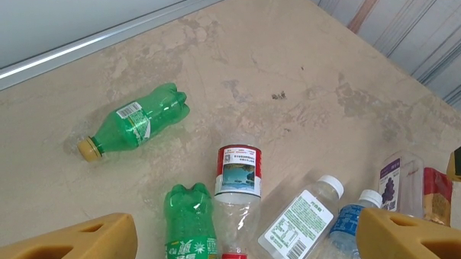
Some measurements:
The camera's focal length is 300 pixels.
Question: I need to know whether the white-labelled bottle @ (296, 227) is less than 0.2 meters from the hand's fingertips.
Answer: nope

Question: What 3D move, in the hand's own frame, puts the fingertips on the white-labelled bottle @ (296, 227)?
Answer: right: 0.070 meters, down: 0.230 meters and forward: 0.214 meters

